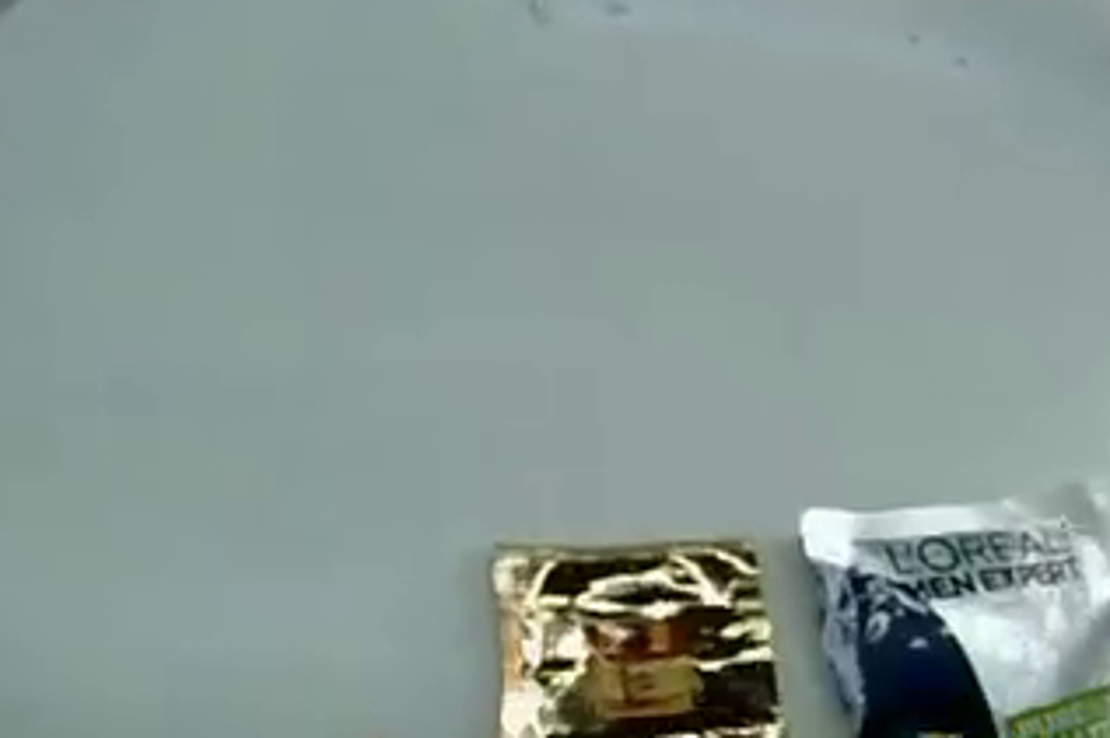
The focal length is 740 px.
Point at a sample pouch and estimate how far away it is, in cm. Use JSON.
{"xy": [989, 624], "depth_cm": 17.4}
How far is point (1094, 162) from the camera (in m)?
0.363
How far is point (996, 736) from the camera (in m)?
0.156
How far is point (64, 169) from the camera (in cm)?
23.8
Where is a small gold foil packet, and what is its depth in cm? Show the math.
Location: (639, 645)
Endpoints: (502, 681), (772, 668)
Span in pixels = √((772 − 502)² + (681 − 668)²) = 270 px
Physical span ≈ 6.2 cm
Distance = focal length × physical span ÷ span in pixels = 740 × 6.2 ÷ 270 = 17.0 cm
